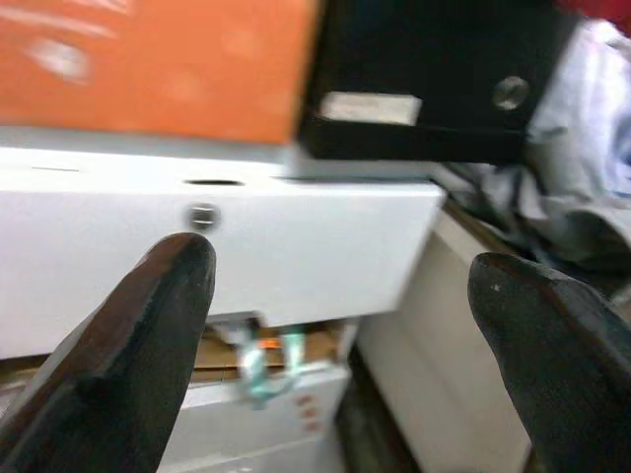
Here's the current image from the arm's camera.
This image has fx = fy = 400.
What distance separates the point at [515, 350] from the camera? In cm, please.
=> 8.0
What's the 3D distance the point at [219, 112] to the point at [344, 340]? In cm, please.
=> 31.0
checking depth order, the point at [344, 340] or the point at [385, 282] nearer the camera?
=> point at [385, 282]
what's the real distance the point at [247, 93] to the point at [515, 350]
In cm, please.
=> 21.9
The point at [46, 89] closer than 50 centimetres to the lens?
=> Yes.
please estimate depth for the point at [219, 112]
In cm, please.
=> 25.0
